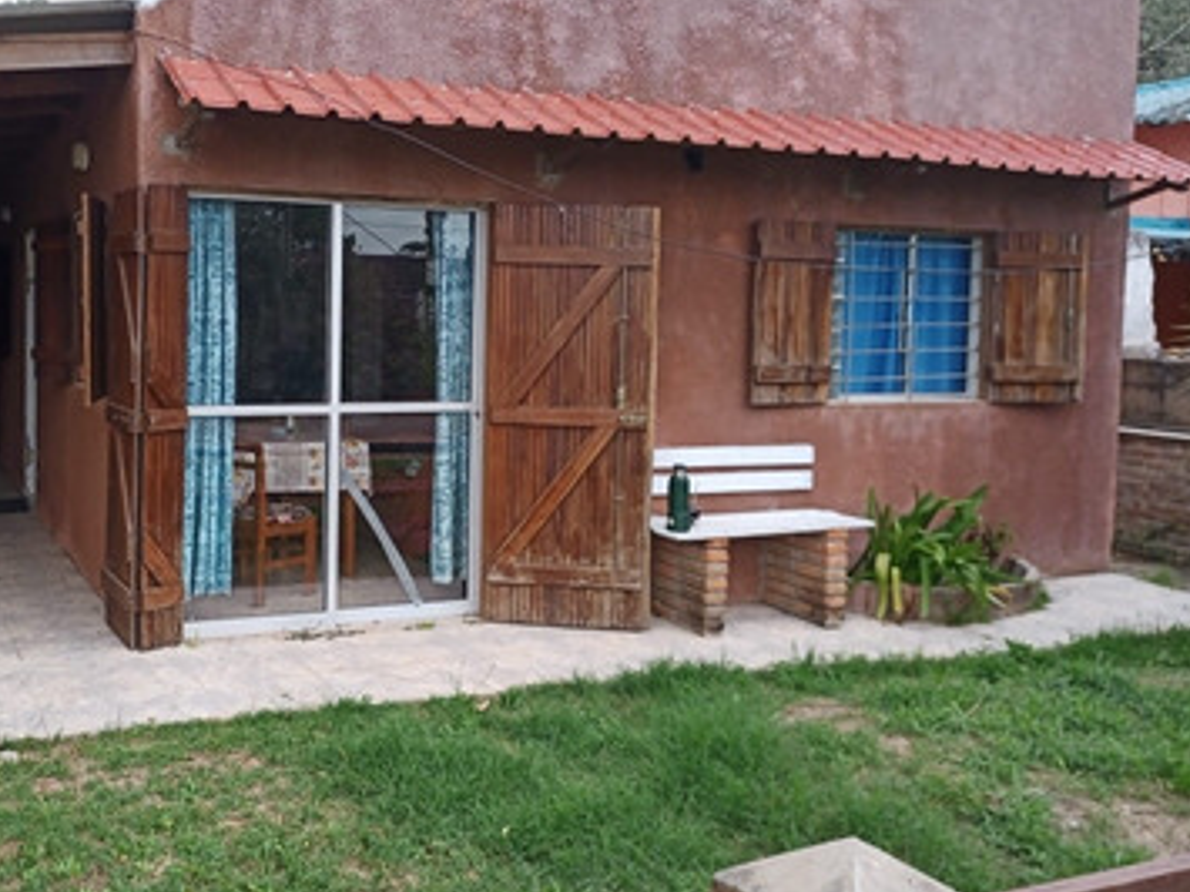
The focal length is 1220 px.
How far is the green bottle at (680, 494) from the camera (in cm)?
693.0
